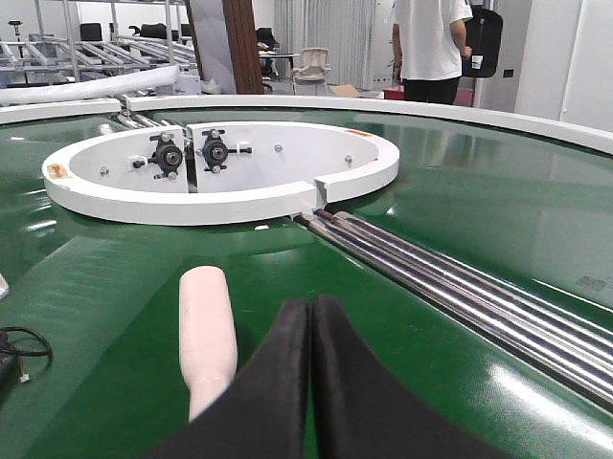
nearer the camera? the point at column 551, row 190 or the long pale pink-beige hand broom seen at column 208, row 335 the long pale pink-beige hand broom seen at column 208, row 335
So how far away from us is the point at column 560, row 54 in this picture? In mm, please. 3299 millimeters
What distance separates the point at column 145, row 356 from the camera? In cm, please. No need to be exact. 39 centimeters
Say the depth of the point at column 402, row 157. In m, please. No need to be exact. 1.05 meters
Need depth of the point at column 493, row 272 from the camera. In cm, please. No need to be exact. 54 centimeters
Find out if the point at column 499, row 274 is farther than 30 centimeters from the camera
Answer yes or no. yes
